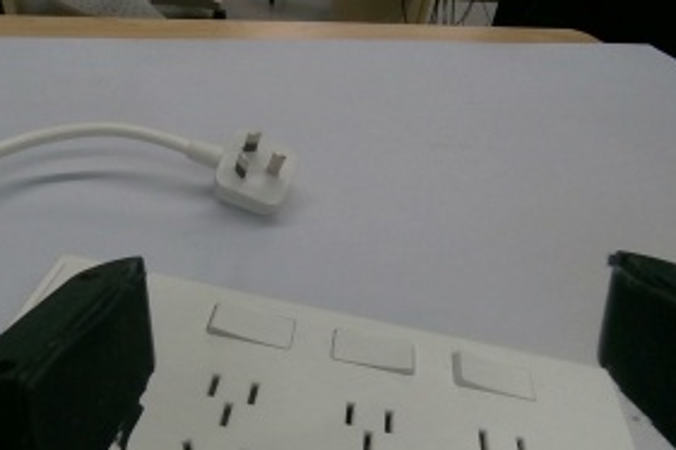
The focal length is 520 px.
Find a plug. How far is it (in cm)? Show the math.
Location: (258, 162)
Edge pixels: (242, 205), (269, 138)
Span in the image = √((269 − 242)² + (205 − 138)²) = 72 px
Actual span ≈ 3.7 cm
Depth = focal length × actual span ÷ span in the image = 520 × 3.7 ÷ 72 = 26.7 cm
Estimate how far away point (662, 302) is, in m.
0.08
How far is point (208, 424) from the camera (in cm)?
15.5
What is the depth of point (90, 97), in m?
0.33
